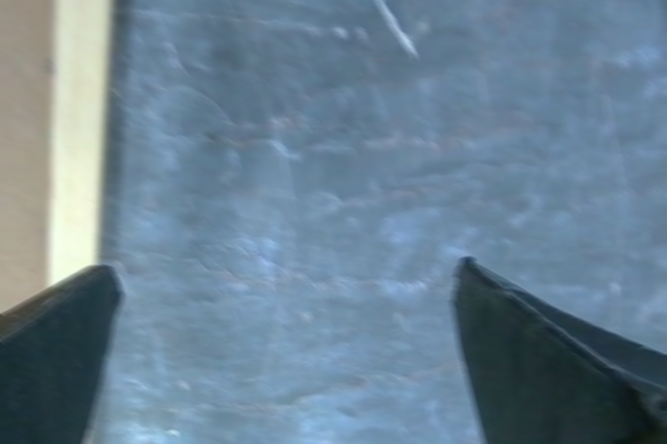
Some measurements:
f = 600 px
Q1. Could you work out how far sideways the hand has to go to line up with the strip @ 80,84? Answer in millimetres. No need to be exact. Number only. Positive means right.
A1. -64

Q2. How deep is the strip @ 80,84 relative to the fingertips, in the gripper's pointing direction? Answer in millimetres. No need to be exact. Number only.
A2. 68

